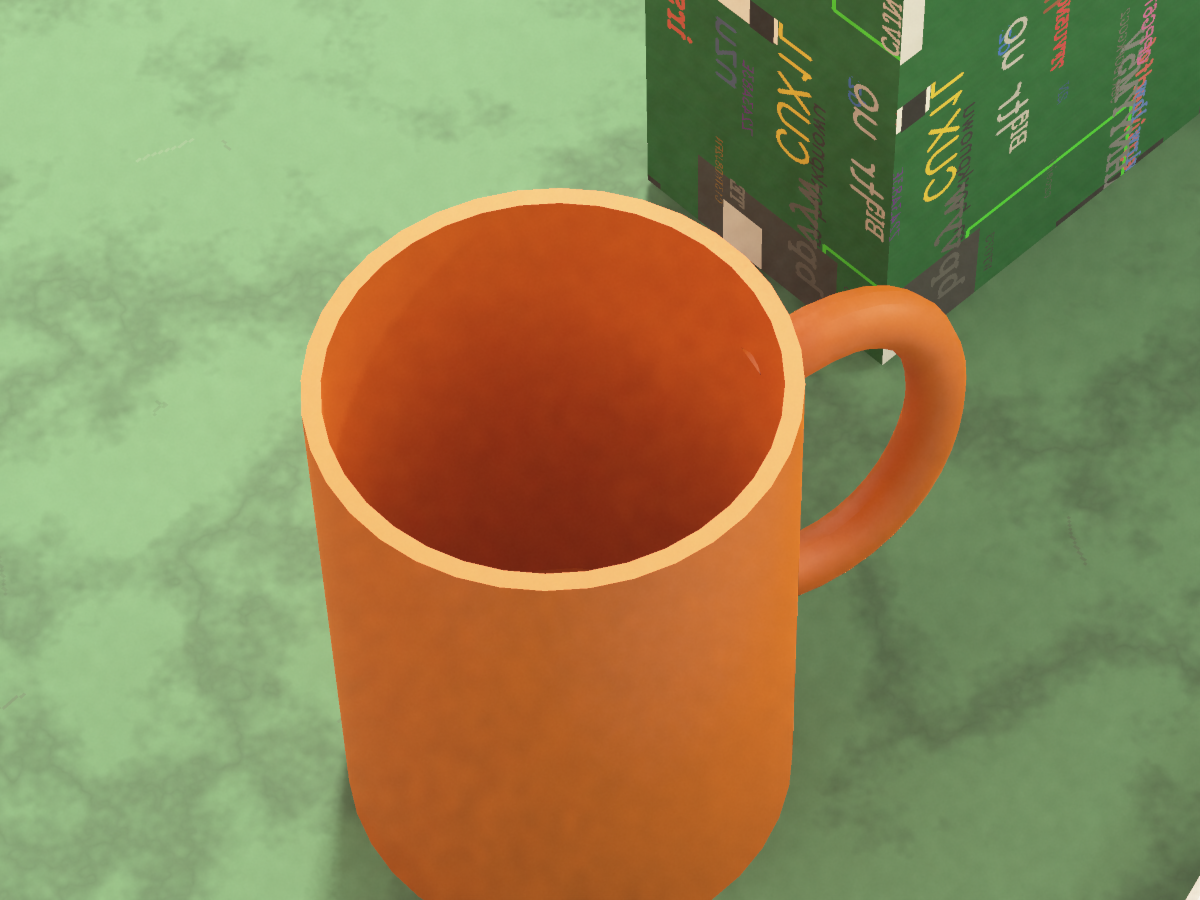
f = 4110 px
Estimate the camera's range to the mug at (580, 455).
I'd say 27.1 inches.

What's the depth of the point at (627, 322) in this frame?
The camera is 25.8 inches from the point at (627, 322).

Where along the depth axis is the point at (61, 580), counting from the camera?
The camera is 28.4 inches from the point at (61, 580).

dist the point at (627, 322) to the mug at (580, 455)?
Approximately 1.5 inches.

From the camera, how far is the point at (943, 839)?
About 27.0 inches.

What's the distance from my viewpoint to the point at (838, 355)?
Its depth is about 25.2 inches.

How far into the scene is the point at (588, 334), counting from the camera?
It's roughly 26.0 inches from the lens.

